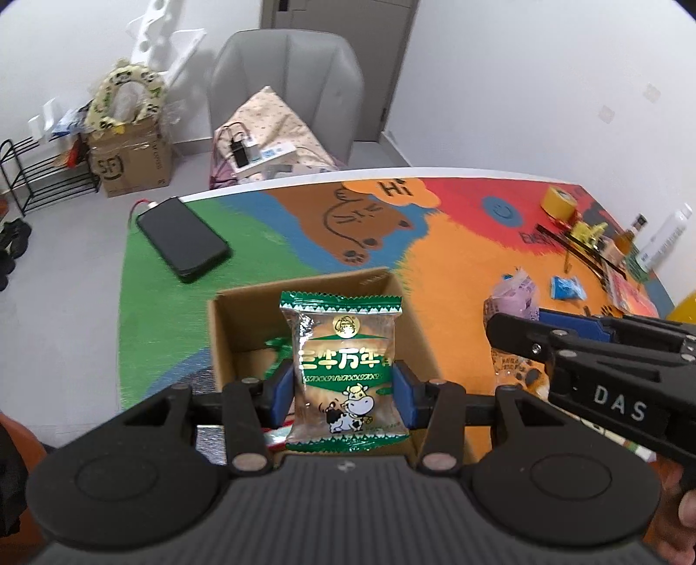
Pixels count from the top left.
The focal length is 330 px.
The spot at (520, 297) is 194 millimeters above the table.
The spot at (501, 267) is 0 millimeters above the table.
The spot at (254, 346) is 18 millimeters above the table.
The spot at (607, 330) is 218 millimeters above the table.
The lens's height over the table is 306 millimeters.
